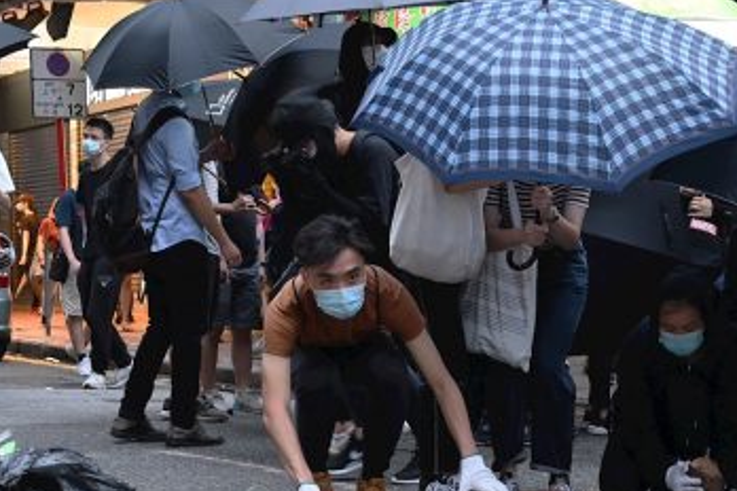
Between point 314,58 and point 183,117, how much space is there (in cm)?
141

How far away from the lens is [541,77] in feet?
19.5

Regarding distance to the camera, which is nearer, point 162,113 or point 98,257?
point 162,113

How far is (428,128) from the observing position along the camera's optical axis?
6015 millimetres

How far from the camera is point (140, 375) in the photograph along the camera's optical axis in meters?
9.15

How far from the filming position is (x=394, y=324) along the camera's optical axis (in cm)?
616

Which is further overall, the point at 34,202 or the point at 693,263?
the point at 34,202

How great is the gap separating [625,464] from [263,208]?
3.48 metres

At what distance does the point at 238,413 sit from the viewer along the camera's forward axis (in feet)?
35.3

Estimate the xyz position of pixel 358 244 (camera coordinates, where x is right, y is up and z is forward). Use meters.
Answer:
(-0.03, 0.00, 6.07)

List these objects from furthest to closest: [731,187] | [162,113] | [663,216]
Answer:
[162,113] > [663,216] > [731,187]

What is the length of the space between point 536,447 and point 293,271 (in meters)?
1.17

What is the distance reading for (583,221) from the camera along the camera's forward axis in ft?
22.4

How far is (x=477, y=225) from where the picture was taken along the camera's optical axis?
20.8ft

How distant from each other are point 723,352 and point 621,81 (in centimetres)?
115

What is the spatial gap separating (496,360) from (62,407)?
18.2 ft

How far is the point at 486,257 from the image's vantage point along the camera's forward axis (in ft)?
21.4

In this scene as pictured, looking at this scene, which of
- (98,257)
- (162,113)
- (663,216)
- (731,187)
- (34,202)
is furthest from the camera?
(34,202)

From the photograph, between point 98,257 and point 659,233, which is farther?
point 98,257

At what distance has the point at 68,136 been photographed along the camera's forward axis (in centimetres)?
2559

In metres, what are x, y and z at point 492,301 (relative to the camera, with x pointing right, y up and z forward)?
(0.45, -0.20, 6.54)

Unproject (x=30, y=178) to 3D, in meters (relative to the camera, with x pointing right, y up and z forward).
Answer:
(-5.03, 0.98, 27.36)

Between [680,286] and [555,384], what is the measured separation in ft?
1.96
